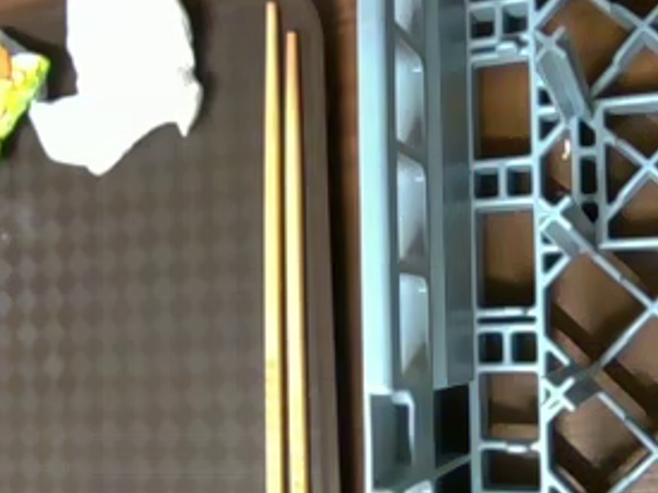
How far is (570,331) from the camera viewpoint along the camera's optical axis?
307mm

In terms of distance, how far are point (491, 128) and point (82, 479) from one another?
26.9 centimetres

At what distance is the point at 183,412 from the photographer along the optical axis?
381 millimetres

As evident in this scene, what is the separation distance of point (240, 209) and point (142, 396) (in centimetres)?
10.6

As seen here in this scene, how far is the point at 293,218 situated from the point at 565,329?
0.434ft

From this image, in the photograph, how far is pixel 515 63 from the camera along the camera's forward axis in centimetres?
32.7

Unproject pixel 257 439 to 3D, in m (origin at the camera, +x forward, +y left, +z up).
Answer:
(0.362, 0.033, -0.090)

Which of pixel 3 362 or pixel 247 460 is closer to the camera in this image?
pixel 247 460

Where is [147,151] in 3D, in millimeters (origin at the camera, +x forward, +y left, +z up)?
(405, 90, 47)

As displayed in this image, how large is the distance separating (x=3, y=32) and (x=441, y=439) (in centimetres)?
33.1

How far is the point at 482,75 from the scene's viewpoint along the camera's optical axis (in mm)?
334

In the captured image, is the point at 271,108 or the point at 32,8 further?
the point at 32,8

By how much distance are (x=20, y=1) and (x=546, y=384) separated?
1.168ft

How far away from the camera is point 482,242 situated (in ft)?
1.06

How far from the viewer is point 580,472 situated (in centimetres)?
30.0

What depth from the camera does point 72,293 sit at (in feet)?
1.37

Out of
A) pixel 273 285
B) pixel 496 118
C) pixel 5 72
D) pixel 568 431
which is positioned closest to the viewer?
pixel 568 431

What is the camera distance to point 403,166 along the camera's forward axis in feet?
0.85

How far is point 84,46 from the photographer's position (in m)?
0.40

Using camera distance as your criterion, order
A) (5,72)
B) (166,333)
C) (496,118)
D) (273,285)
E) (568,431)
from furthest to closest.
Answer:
1. (5,72)
2. (166,333)
3. (273,285)
4. (496,118)
5. (568,431)

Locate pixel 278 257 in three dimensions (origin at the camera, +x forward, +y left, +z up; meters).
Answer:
(0.363, 0.022, -0.005)

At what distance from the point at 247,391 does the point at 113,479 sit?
0.09m

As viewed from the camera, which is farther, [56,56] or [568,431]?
[56,56]
